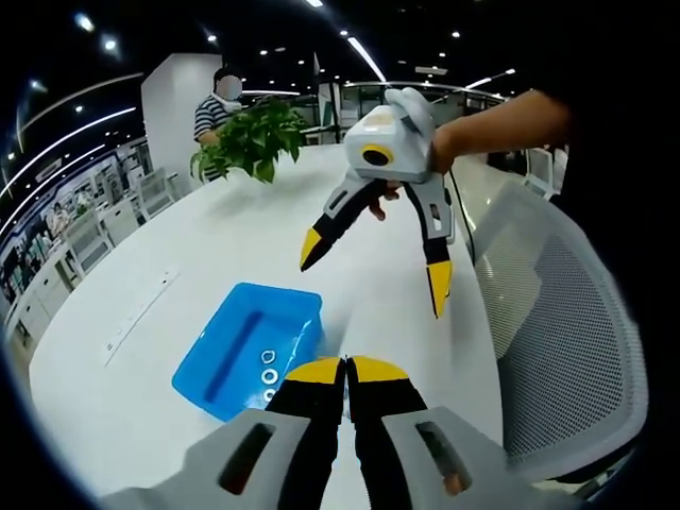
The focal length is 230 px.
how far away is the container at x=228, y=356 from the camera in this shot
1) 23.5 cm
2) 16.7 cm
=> 1) 23.5 cm
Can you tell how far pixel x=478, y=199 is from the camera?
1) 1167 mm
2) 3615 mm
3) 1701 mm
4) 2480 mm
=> 4) 2480 mm
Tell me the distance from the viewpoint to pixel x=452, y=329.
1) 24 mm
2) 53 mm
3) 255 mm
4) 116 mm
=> 3) 255 mm
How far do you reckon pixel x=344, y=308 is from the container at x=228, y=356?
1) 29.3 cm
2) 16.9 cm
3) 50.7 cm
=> 2) 16.9 cm
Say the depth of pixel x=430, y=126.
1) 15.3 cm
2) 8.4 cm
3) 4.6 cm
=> 1) 15.3 cm
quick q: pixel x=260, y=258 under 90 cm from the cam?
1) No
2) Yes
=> 2) Yes
